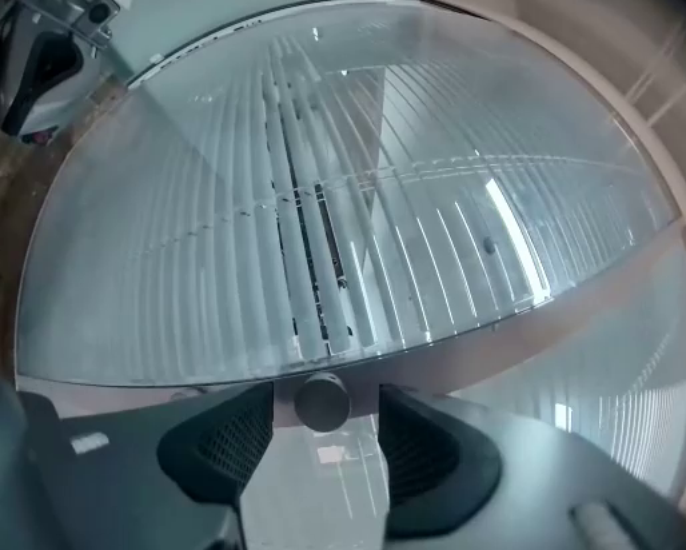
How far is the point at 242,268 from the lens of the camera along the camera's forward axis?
5.53 inches

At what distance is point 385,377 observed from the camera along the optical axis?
0.113m

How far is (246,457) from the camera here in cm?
5.9

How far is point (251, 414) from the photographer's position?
66mm

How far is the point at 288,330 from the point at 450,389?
120mm

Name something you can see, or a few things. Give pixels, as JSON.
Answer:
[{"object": "small round knob", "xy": [320, 402]}]

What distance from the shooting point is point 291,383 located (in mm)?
118

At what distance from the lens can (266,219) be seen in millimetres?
148

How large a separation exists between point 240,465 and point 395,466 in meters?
0.065

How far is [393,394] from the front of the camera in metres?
0.076

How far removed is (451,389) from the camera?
11.4 centimetres

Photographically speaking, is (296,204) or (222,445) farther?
(296,204)

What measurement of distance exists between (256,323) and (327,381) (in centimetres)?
7.9

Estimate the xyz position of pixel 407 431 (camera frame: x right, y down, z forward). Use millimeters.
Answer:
(25, 57, 60)

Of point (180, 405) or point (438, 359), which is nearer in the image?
point (180, 405)

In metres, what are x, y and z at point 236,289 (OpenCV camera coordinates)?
(-0.079, 0.010, 0.139)

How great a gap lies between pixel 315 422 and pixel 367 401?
0.036m
